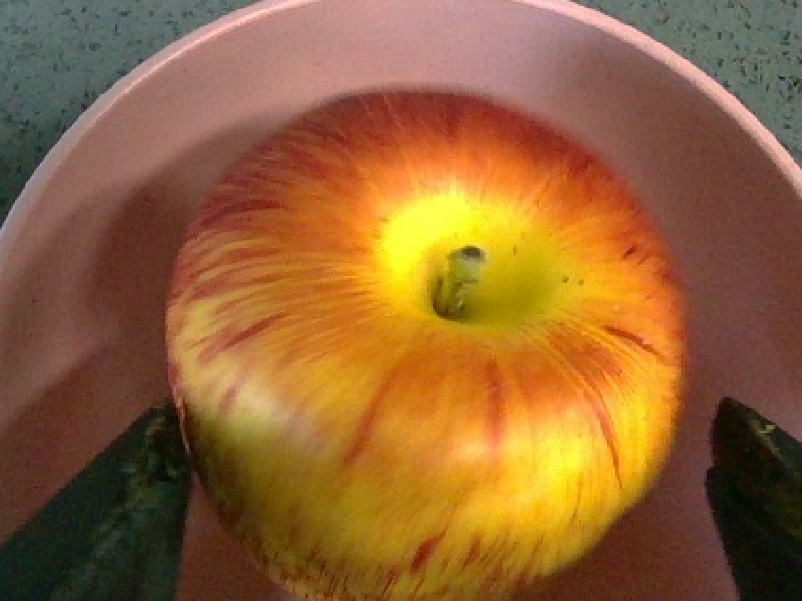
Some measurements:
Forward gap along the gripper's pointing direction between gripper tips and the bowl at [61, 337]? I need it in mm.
17 mm.
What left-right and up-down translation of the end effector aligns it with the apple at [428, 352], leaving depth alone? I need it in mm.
Left 2 mm, up 16 mm.
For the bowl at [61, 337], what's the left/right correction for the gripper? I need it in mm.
Left 56 mm.
